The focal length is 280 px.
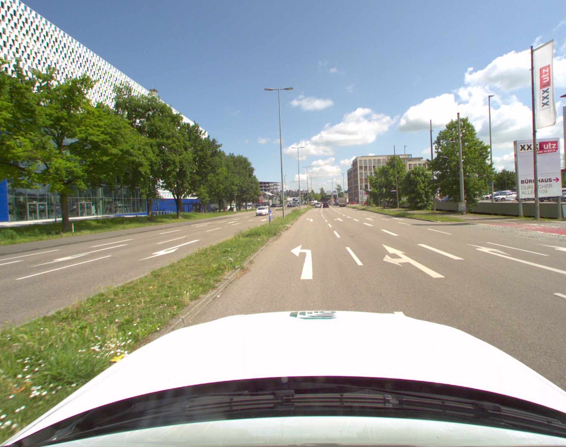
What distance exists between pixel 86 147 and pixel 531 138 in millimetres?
35669

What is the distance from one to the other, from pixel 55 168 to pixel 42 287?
17.1m

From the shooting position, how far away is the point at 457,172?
27.5 meters

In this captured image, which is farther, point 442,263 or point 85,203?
point 85,203

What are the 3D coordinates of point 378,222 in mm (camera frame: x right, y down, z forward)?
(7989, -81, 23034)

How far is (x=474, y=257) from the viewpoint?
7.70 m

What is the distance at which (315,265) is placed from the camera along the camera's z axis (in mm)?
7305

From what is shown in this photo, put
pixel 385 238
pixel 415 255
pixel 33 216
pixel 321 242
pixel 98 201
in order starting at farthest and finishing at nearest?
pixel 98 201
pixel 33 216
pixel 385 238
pixel 321 242
pixel 415 255

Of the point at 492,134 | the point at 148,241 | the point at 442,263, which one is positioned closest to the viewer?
the point at 442,263

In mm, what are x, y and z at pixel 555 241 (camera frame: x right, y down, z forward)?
(10988, 741, 10530)

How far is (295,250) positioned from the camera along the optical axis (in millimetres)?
9658

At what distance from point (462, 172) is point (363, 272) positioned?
25.0m

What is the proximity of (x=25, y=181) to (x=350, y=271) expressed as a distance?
2479 cm

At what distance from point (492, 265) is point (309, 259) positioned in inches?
182

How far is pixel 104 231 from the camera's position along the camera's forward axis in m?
25.7

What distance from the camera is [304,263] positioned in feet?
24.7

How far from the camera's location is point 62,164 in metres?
20.7

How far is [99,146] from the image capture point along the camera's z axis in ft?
86.9

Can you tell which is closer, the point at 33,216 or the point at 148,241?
the point at 148,241

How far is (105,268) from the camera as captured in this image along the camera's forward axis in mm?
8126

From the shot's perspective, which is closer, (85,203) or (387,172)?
(85,203)

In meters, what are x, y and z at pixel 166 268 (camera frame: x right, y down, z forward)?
(-2.63, 1.00, 6.94)

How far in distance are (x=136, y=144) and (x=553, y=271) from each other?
86.3 feet
